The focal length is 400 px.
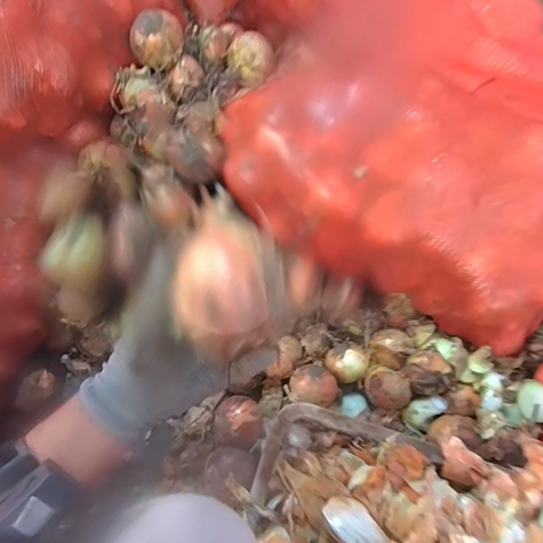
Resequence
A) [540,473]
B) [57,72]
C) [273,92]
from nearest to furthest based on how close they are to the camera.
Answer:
[540,473] → [57,72] → [273,92]

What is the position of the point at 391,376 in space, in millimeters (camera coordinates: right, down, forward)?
(211, 185, 696)

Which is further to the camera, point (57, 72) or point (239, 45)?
point (239, 45)

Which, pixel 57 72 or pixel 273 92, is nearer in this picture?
pixel 57 72

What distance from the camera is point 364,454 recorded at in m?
0.458

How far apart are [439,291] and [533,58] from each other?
1.209 feet

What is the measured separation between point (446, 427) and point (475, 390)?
8.3 cm

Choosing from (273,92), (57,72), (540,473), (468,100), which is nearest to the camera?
(540,473)

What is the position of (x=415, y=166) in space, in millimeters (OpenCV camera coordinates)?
(212, -152, 604)

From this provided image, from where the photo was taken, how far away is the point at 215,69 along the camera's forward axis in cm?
78.2

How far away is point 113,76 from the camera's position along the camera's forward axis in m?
0.706

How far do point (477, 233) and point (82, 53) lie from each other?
2.192 feet

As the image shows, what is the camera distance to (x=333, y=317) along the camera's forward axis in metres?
0.746

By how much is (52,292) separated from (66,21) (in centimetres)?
42.5

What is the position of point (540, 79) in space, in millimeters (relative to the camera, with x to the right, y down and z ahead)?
(407, -288, 628)

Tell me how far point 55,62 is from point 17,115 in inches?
3.69

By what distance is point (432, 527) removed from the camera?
37.3 cm

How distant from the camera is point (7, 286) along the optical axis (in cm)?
65.6

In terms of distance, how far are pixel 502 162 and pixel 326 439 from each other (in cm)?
50.1

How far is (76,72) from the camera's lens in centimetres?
64.1

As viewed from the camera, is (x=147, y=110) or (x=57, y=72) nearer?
(x=57, y=72)

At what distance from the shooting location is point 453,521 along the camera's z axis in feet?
1.262

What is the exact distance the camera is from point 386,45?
0.701 meters
